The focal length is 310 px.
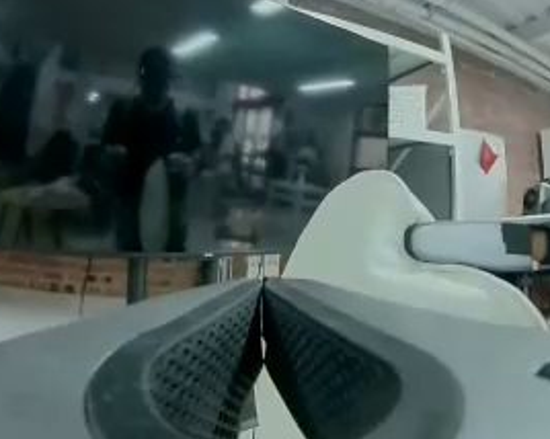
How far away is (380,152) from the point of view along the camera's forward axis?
1.00 meters

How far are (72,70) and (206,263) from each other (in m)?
0.62

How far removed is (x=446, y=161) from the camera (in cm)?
153.0

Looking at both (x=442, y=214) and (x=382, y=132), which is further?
(x=442, y=214)

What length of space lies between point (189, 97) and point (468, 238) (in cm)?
65.8

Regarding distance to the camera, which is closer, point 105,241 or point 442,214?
point 105,241

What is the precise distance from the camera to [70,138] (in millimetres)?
559

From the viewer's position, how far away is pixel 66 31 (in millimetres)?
502

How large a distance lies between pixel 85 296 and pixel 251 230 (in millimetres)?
1085

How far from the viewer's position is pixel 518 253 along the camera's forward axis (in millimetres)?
156

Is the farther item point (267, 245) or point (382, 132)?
point (382, 132)

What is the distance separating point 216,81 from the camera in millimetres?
690

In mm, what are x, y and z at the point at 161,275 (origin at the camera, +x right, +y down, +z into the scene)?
(-564, 299, 1537)

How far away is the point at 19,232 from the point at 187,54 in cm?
55.2

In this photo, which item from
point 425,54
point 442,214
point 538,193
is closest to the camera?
point 538,193

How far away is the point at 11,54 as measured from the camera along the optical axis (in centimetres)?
45.6

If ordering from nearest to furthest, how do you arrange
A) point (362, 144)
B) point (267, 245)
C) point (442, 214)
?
point (267, 245), point (362, 144), point (442, 214)

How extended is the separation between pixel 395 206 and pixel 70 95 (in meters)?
0.66

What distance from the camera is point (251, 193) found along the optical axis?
78.7cm

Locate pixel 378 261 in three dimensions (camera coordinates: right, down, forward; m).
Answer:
(0.064, 0.027, 0.193)

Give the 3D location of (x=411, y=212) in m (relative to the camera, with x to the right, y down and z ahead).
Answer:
(0.089, -0.002, 0.198)

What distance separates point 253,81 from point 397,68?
115.2 centimetres

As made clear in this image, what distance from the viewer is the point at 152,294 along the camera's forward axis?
153.0 centimetres
